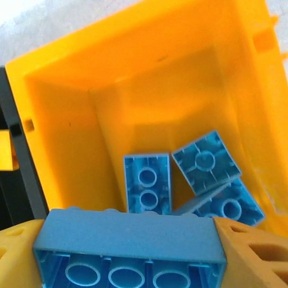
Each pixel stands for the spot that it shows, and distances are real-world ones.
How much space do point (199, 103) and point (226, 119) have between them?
0.021 m

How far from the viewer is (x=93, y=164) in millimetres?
162

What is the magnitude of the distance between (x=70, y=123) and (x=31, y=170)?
40 mm

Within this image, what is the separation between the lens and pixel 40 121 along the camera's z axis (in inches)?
4.68

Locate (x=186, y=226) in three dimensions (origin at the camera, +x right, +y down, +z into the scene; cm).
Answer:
(1.4, 2.7, 7.9)

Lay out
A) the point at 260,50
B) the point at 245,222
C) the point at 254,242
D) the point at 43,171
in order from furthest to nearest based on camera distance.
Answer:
the point at 245,222 → the point at 43,171 → the point at 260,50 → the point at 254,242

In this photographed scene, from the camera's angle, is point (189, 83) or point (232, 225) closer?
point (232, 225)

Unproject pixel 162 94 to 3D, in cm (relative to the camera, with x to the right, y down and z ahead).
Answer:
(1.4, -3.6, 17.7)

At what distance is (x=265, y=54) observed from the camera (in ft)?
0.309

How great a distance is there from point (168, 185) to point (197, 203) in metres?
0.023

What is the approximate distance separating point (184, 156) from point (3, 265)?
122 millimetres

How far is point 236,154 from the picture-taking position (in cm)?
16.9

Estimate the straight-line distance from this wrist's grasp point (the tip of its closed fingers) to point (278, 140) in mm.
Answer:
70

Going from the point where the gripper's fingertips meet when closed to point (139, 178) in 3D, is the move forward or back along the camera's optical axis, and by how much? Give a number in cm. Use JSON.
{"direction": "forward", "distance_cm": 7.1}

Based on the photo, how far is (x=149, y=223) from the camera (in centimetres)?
7.8

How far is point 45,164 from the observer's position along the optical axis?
11.8cm

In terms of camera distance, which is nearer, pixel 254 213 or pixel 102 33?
pixel 102 33

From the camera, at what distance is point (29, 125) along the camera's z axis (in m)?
0.119

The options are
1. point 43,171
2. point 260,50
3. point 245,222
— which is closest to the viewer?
point 260,50

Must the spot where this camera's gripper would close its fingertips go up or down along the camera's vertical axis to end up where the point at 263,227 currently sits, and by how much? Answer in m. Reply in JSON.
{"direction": "down", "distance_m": 0.020}

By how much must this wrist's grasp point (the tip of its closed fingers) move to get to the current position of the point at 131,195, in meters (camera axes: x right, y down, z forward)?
(-0.003, 0.002, 0.075)

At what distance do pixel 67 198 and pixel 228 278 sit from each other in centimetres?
8.3

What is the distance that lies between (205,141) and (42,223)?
0.362ft

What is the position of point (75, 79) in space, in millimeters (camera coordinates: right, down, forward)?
(-44, -42, 149)

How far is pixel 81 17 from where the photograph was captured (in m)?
0.185

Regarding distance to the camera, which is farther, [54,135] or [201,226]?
[54,135]

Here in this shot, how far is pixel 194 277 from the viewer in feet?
0.266
